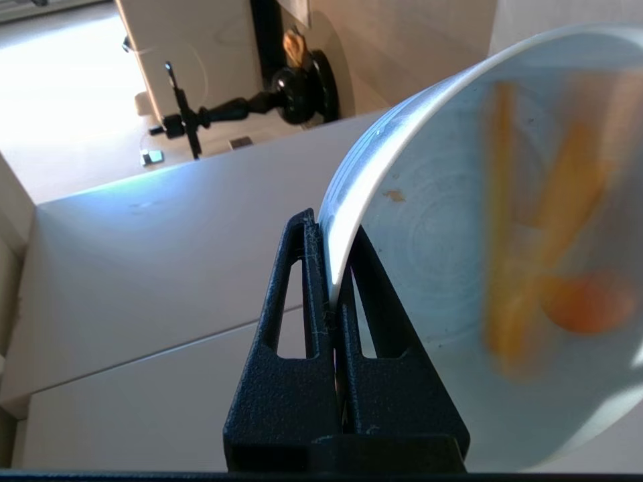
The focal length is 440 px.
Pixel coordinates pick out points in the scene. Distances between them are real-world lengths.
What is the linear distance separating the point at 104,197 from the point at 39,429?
0.371 meters

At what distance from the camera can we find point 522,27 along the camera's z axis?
0.669 meters

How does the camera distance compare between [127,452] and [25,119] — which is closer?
[127,452]

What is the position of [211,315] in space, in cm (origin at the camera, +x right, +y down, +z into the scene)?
(-12.2, 8.3, 47.7)

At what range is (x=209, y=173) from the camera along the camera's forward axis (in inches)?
26.91

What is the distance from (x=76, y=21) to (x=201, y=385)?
376.3 cm

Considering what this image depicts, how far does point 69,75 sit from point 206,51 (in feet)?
3.649

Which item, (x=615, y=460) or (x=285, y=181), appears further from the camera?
(x=285, y=181)

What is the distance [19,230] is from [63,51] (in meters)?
2.801

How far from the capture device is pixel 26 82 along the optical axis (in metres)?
2.424

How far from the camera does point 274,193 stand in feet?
2.086

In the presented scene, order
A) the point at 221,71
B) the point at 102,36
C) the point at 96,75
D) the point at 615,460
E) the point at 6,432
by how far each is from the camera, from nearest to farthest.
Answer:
1. the point at 615,460
2. the point at 6,432
3. the point at 221,71
4. the point at 96,75
5. the point at 102,36

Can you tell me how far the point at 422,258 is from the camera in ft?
0.597

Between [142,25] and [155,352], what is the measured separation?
1.721 m

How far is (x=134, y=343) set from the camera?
453mm

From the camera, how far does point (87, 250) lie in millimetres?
569

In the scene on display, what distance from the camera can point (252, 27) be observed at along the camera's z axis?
1956 millimetres

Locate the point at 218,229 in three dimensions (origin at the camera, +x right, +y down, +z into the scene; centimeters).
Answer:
(-14.0, -1.4, 58.3)

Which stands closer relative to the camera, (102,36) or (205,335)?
(205,335)

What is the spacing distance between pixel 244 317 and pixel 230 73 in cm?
179.6

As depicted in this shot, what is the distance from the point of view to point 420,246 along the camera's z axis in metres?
0.179

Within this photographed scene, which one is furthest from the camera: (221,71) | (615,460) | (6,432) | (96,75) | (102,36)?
(102,36)

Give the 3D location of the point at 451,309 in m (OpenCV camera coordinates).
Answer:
(0.055, 0.030, 0.193)
